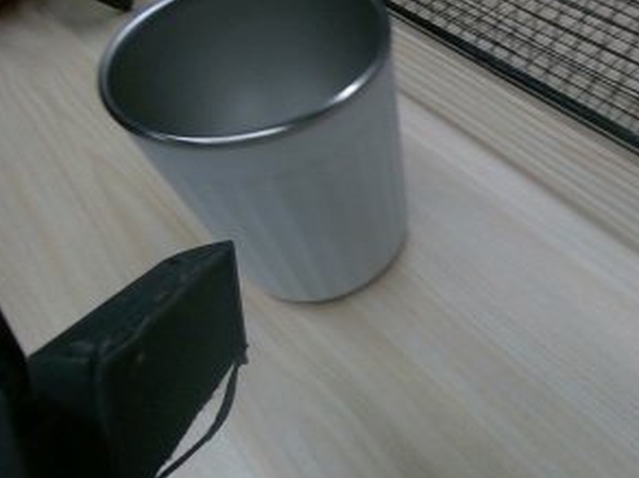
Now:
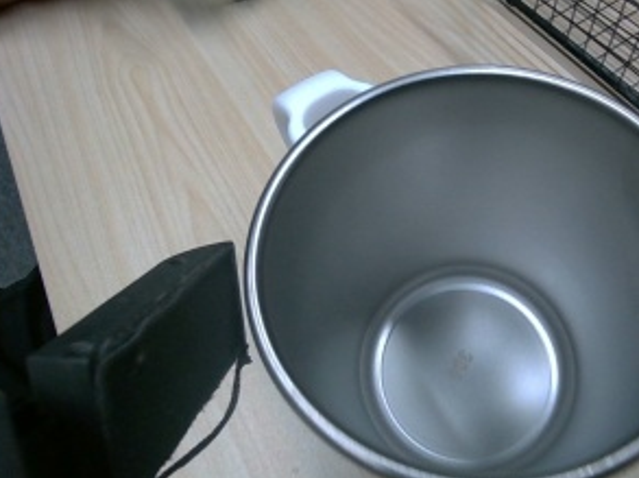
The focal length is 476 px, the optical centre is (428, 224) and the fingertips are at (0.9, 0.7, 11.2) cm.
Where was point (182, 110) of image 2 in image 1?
[78, 98]
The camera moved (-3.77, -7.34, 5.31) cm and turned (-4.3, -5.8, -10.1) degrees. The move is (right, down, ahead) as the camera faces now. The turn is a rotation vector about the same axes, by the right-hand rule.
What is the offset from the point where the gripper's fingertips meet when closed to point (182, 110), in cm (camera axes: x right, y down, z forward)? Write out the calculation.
Same point in image 1: (78, 98)
Lens distortion: small
With the camera's turn undone = (78, 98) rotated by (4.3, 5.8, 10.1) degrees = (168, 15)
Disparity in y = 15 - 110 = -95 px
Pixels from centre = 15 - 224 = -209 px
Depth = (focal length × move down - pixels from centre × move ahead) / disparity = (476 × (-7.34) - (-209) × 5.31) / (-95) = (-3493.84 - (-1109.79)) / (-95) = -2384.05 / (-95) = 25.1 cm
Right of the camera ≈ -13.1 cm
Down from the camera ≈ -6.1 cm
From the fingertips = (right, down, depth) - fingertips = (-13.1, -6.1, 25.1) - (0.9, 0.7, 11.2) = (-14.0, -6.8, 13.9) cm
Between the fingers? no
